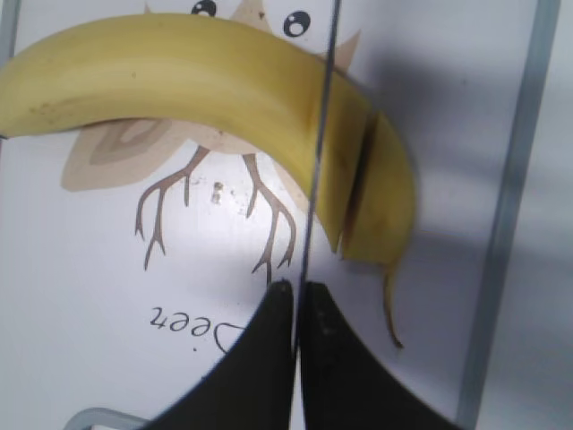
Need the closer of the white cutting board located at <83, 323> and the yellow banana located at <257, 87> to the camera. The yellow banana.
